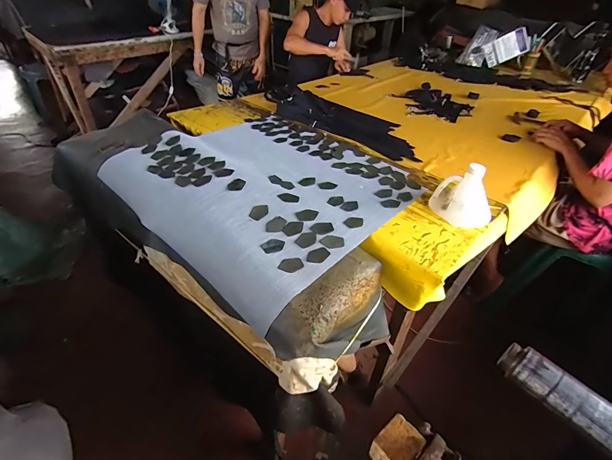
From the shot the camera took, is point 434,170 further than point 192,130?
No

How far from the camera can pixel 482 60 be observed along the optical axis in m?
2.168

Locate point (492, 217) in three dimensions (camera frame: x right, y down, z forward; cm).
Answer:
(51.7, -3.5, 89.6)

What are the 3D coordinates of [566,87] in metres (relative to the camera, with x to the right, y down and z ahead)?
(1.561, -0.852, 1.937)

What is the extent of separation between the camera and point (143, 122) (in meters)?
1.244

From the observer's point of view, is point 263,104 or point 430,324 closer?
point 430,324

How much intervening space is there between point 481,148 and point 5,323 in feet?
7.170

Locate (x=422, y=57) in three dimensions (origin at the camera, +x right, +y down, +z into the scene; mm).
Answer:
(848, -1255, 2350)

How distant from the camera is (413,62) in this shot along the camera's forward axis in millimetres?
2314

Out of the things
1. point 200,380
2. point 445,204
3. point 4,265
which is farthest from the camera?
point 4,265

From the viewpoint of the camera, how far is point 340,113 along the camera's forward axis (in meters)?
1.430

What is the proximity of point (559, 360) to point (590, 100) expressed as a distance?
4.602 ft

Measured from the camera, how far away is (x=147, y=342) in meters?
1.052

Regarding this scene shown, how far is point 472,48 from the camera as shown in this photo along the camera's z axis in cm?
215.9

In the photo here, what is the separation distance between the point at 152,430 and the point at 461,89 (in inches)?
80.82

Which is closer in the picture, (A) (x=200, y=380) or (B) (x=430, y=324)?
(A) (x=200, y=380)

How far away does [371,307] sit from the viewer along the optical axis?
2.539 ft

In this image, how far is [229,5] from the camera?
2.257m

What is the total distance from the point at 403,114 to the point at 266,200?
3.127 feet

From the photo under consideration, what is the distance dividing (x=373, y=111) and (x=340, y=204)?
80.1 cm

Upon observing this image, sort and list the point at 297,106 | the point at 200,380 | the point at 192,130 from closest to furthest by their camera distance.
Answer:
the point at 200,380 → the point at 192,130 → the point at 297,106

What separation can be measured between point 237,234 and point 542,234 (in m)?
1.281

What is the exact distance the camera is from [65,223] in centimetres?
190.9
